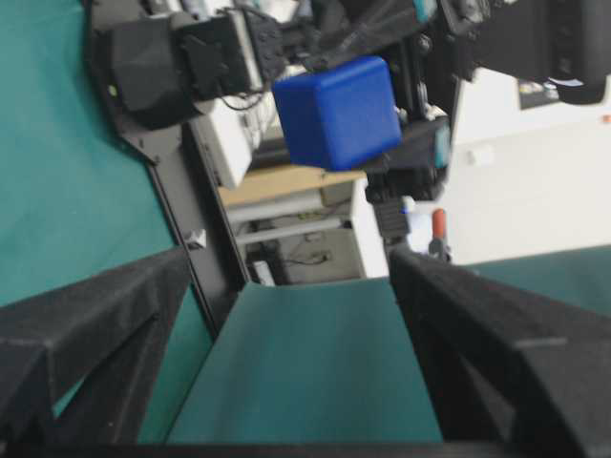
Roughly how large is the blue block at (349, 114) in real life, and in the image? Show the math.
Actual size ≈ 5.0 cm
Edges: (283, 133), (394, 103)
Size in the image = √((394 − 283)² + (133 − 103)²) = 115 px
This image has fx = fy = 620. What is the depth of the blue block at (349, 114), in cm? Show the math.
Distance from the camera = focal length × actual size ÷ size in the image = 620 × 5.0 ÷ 115 = 27.0 cm
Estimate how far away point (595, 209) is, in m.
2.78
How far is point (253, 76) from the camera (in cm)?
68.9
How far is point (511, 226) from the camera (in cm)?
285.7
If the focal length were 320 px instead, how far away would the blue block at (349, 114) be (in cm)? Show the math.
Distance from the camera = focal length × actual size ÷ size in the image = 320 × 5.0 ÷ 115 = 13.9 cm
